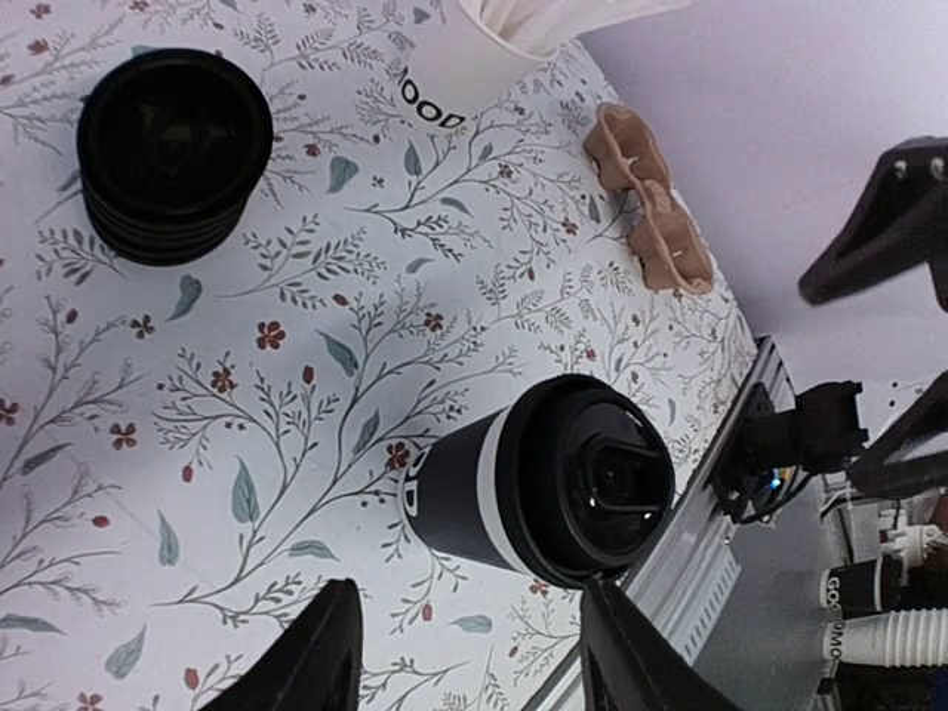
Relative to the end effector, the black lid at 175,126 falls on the left.
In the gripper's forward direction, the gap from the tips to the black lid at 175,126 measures 15.3 centimeters.
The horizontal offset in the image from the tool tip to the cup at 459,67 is 0.8 centimeters to the left.
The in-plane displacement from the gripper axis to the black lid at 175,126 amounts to 13.7 centimeters to the left and 9.8 centimeters up.
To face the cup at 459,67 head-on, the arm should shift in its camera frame up.
